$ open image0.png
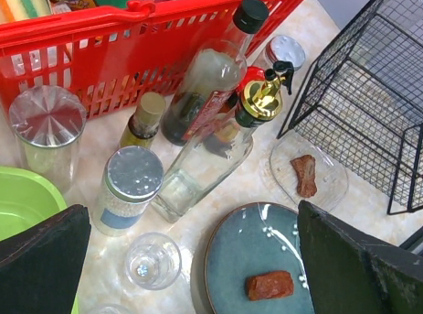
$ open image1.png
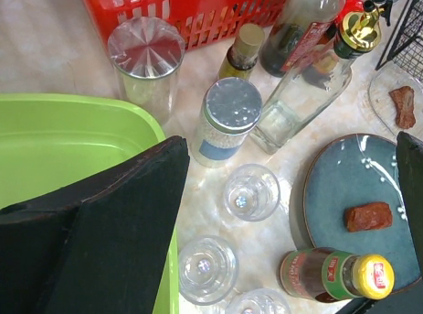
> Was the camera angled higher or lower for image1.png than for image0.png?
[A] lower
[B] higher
[A]
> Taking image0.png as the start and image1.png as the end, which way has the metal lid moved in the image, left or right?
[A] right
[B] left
[A]
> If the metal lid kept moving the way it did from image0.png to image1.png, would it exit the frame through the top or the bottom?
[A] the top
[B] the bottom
[A]
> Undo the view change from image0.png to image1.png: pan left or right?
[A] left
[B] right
[B]
